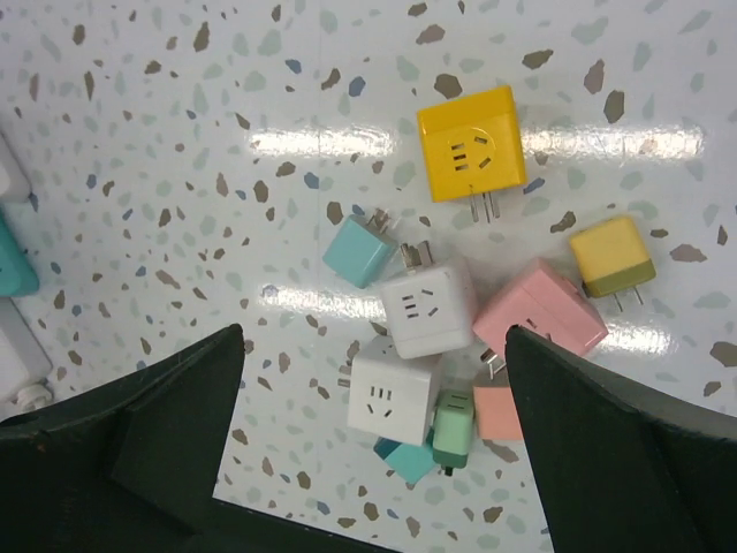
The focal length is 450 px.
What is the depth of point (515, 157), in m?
0.266
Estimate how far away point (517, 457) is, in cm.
36.3
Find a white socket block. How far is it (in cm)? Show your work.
Pixel: (395, 391)
Endpoints: (381, 436), (400, 358)
Span in the image = √((400 − 381)² + (436 − 358)²) = 80 px
Real span ≈ 6.0 cm
Depth = focal length × real span / span in the image = 450 × 6.0 / 80 = 33.8 cm
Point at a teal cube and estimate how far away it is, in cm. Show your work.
Pixel: (359, 252)
Endpoints: (342, 278), (375, 228)
Span in the image = √((375 − 342)² + (278 − 228)²) = 60 px
Real span ≈ 4.6 cm
Depth = focal length × real span / span in the image = 450 × 4.6 / 60 = 34.5 cm
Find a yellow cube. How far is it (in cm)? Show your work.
Pixel: (469, 135)
Endpoints: (424, 154), (520, 134)
Span in the image = √((520 − 424)² + (154 − 134)²) = 98 px
Real span ≈ 5.8 cm
Depth = focal length × real span / span in the image = 450 × 5.8 / 98 = 26.6 cm
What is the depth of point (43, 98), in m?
0.450
